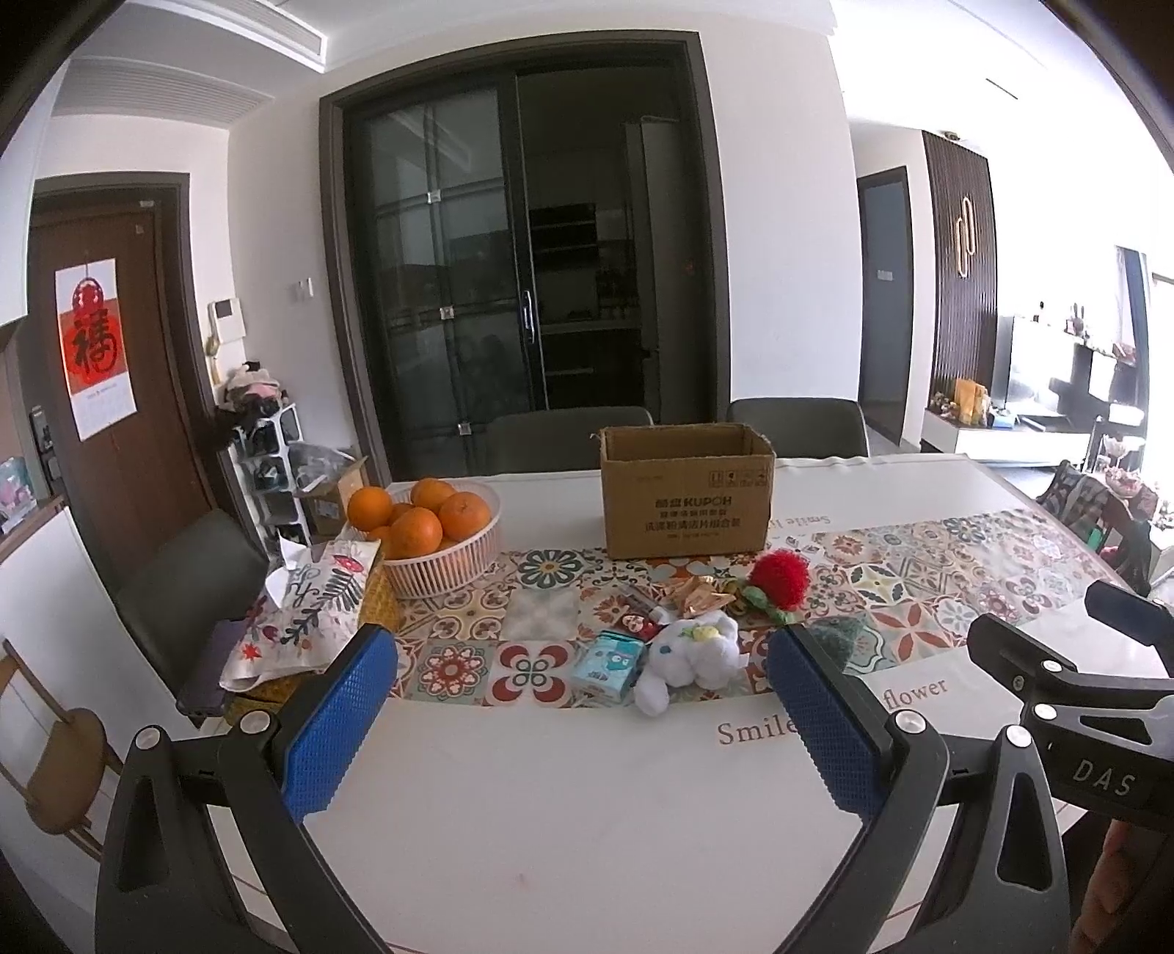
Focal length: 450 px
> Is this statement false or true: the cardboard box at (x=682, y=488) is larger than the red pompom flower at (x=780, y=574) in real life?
true
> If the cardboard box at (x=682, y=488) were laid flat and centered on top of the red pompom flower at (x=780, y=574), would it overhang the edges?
yes
